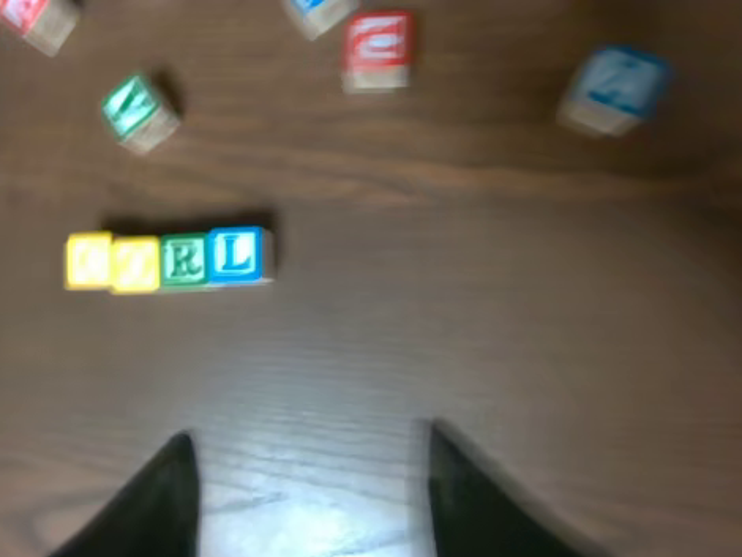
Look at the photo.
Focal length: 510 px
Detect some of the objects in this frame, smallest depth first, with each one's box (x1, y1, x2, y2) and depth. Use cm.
blue letter block: [560, 46, 668, 136]; 25.2 cm
blue letter block: [207, 227, 272, 286]; 28.7 cm
green letter block: [161, 234, 207, 289]; 29.5 cm
yellow letter block: [112, 237, 161, 293]; 30.1 cm
green letter block: [101, 76, 159, 140]; 30.3 cm
yellow letter block: [66, 232, 112, 290]; 30.7 cm

